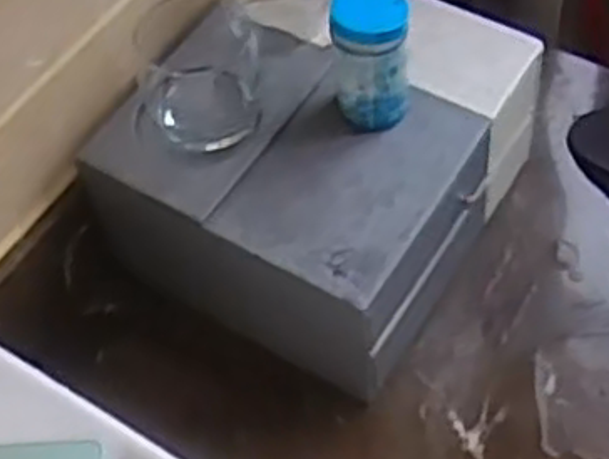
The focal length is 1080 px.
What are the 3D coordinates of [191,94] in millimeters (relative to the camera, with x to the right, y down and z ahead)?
(-74, -88, 706)

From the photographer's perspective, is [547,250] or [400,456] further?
[547,250]

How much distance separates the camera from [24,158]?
710 mm

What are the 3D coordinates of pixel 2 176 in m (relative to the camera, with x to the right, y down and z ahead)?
(-0.193, -0.034, 0.700)

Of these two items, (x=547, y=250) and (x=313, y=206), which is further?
(x=547, y=250)

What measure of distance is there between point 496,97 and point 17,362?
1.157ft

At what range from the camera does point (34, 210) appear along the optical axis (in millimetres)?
737

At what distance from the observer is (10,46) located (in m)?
0.661

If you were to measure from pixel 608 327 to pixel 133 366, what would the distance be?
34.1 centimetres

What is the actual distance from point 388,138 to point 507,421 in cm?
20.6

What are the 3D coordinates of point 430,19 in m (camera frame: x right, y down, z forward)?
(0.091, -0.151, 0.772)

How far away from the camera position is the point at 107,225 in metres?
0.772

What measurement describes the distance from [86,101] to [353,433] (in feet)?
0.942

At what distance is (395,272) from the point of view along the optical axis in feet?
2.192

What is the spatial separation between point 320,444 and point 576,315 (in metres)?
0.205

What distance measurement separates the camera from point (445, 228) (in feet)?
2.348

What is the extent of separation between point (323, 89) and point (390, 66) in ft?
0.260

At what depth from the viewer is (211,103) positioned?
70.5cm

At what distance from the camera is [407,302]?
2.334ft

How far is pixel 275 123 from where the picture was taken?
0.730 metres
